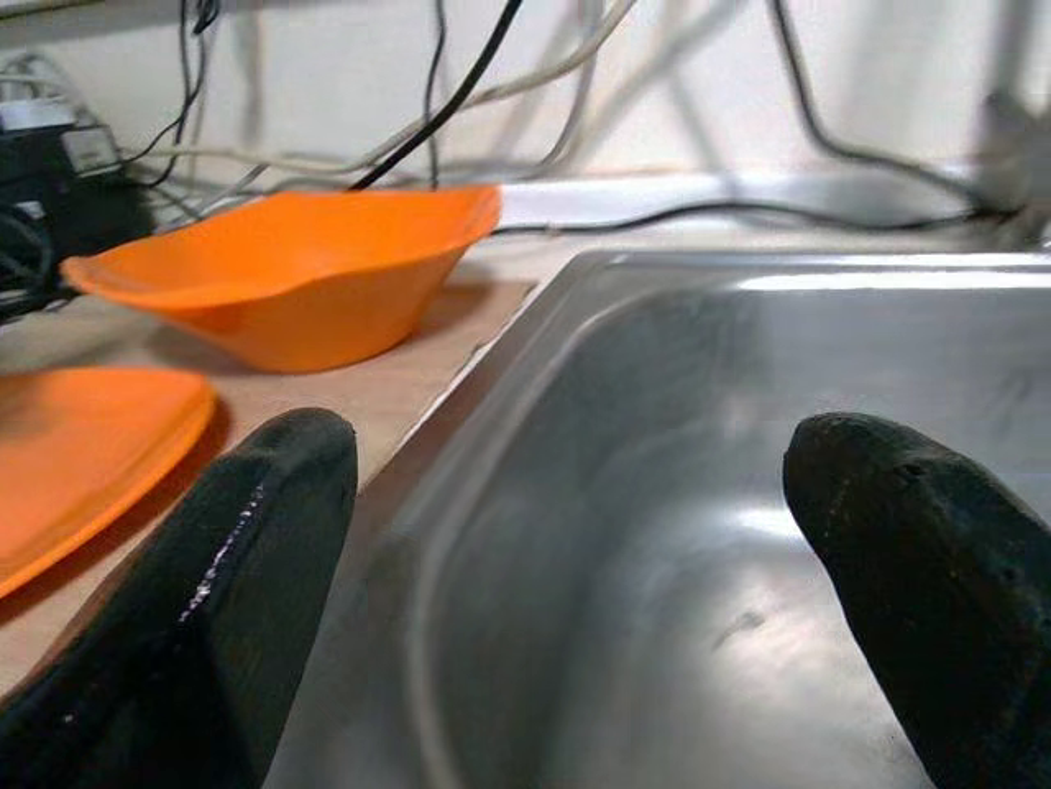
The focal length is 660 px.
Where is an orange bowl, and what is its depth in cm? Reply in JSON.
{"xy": [304, 283], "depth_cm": 24.4}
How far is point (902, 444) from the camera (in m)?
0.08
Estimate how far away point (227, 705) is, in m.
0.06
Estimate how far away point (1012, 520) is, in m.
0.07
